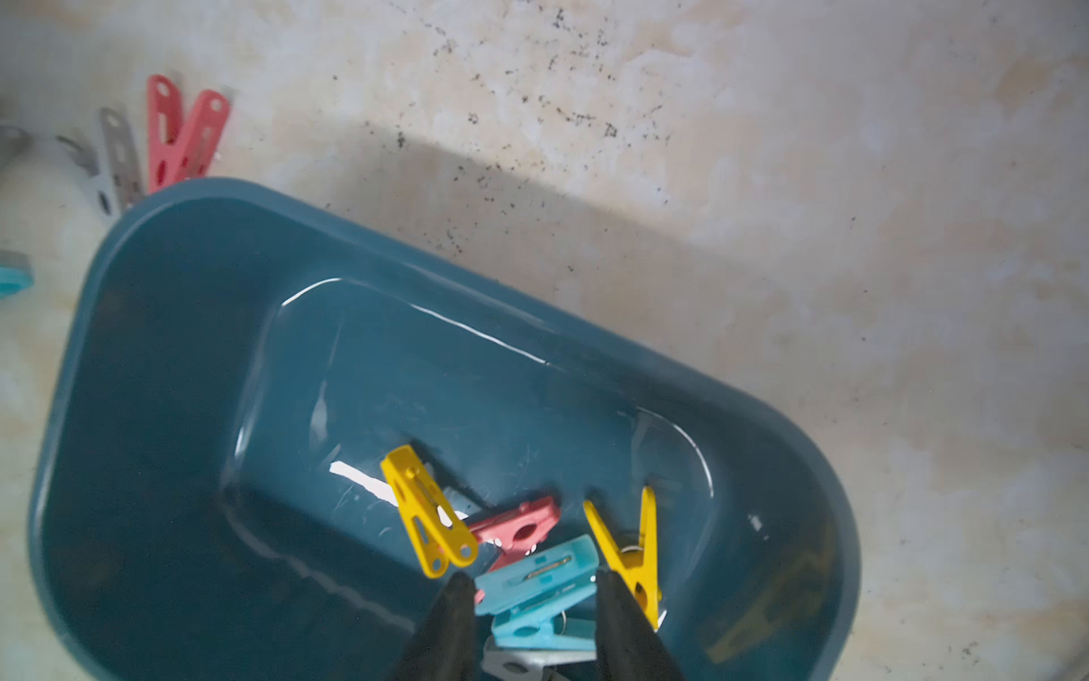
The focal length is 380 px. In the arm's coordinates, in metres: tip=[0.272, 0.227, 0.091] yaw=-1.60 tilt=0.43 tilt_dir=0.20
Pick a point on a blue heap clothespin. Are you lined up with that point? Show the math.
Blue heap clothespin: pixel (566, 560)
Where the gripper would land: (557, 470)
Gap right in the picture ≈ 0.004 m
Gap up in the picture ≈ -0.034 m
Picture right, in the arm's axes = (cos(yaw), sin(yaw)) = (cos(-1.60), sin(-1.60)) = (-0.029, -1.000)
Picture up, in the arm's axes = (-sin(yaw), cos(yaw)) = (1.000, -0.029)
Move = gap right × picture right + gap up × picture up = 0.004 × (-0.029, -1.000) + (-0.034) × (1.000, -0.029) = (-0.034, -0.003) m
Target = tip + move = (0.272, 0.227) + (-0.034, -0.003) = (0.238, 0.224) m
Length of the move = √((-0.034)² + (-0.003)²) = 0.034 m
Lined up (within 0.02 m)? 0.034 ≥ 0.02, so no
